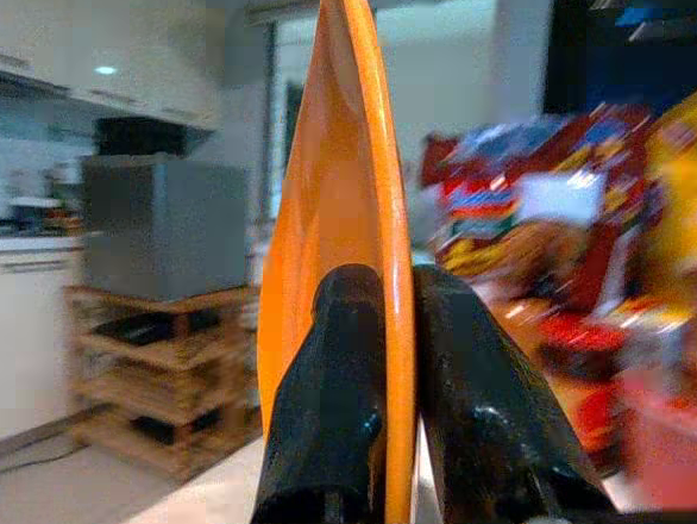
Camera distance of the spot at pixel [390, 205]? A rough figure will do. 3 inches
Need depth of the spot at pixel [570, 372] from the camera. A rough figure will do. 13 inches
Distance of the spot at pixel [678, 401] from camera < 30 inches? Yes
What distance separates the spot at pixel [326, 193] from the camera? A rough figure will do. 6 inches
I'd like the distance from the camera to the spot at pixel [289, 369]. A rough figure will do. 3 inches
